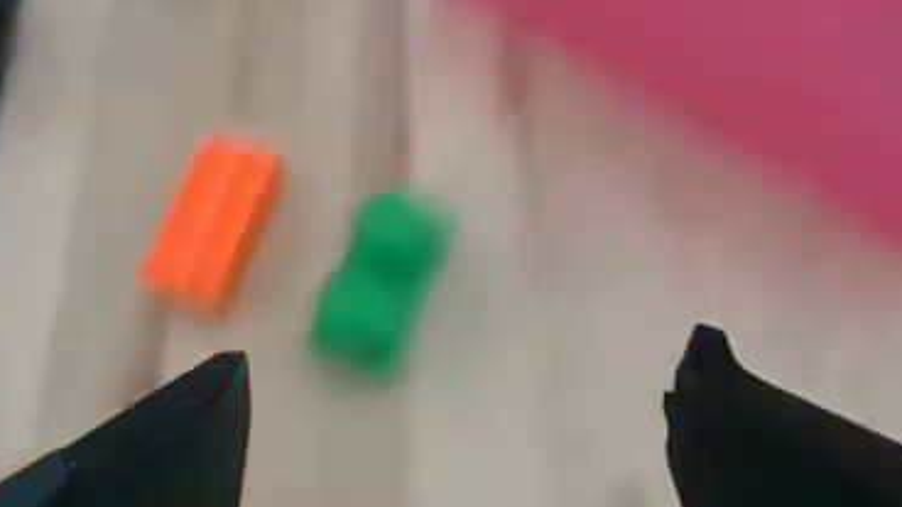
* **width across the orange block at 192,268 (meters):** 0.035
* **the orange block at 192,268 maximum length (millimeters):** 70
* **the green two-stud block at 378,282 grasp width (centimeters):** 3.2
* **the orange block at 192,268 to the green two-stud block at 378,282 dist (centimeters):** 7.3
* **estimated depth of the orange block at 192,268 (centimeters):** 29.3
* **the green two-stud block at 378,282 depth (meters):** 0.270
